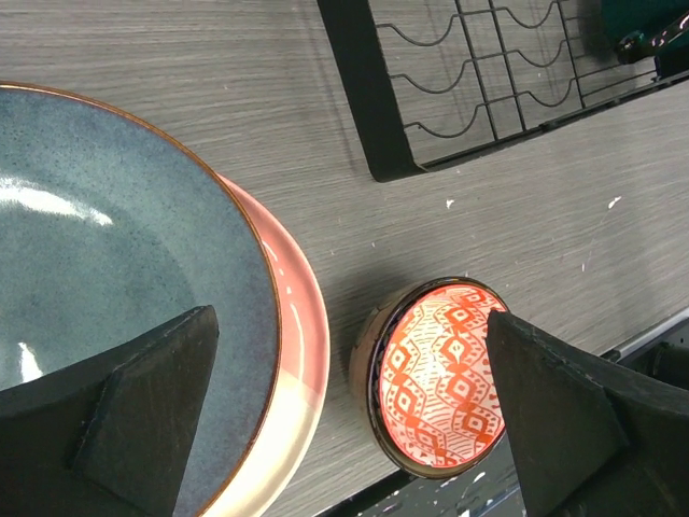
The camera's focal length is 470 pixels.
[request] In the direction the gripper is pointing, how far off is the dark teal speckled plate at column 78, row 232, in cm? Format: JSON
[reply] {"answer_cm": 6.1}
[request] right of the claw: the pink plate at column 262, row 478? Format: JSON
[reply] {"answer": false}
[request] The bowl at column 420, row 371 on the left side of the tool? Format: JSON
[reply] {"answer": false}
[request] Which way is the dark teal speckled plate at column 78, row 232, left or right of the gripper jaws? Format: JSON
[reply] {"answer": "left"}
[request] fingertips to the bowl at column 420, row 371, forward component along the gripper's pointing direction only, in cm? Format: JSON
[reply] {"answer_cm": 5.9}
